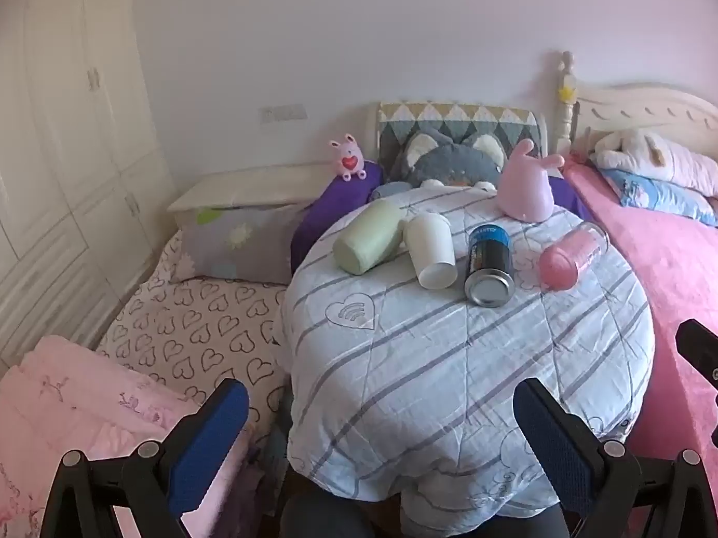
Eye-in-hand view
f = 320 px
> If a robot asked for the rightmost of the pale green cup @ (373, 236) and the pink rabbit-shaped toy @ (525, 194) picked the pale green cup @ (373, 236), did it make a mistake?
yes
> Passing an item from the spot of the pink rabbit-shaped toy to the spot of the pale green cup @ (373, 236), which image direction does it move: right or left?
left
